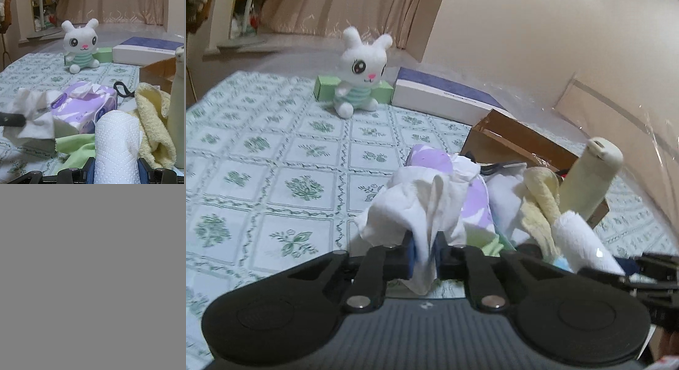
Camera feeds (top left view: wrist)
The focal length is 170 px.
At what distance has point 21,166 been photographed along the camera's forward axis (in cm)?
25.8

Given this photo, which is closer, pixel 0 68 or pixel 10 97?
pixel 10 97

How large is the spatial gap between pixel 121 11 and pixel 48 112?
202.5 cm

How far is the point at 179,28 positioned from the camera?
3.902 ft

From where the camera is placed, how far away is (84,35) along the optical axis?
1.798 feet

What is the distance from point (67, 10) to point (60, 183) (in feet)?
7.801

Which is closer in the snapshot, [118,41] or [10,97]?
[10,97]

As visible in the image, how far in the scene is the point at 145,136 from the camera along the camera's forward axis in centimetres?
22.4

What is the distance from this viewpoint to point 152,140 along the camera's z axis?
0.217m

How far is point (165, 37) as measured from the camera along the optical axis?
1.050m

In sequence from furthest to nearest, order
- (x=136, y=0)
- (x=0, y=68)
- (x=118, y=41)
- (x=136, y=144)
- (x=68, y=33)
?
(x=136, y=0) → (x=0, y=68) → (x=118, y=41) → (x=68, y=33) → (x=136, y=144)

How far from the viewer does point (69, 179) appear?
78 mm

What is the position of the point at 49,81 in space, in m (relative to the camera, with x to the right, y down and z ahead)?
(-0.138, -0.035, 0.552)

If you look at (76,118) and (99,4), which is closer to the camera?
(76,118)

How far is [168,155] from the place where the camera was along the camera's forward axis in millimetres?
213

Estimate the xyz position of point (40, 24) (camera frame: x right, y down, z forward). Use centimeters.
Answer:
(-58.8, -77.1, 177.7)

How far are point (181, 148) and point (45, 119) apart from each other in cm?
19.9

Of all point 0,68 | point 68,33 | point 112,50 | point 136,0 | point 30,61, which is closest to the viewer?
point 68,33

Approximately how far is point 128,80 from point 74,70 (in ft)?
0.625

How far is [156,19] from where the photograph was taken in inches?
70.43

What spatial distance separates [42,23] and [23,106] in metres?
1.738

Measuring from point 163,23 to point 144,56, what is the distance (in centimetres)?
149.2

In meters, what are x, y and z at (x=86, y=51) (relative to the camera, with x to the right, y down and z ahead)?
(-0.021, -0.136, 0.579)
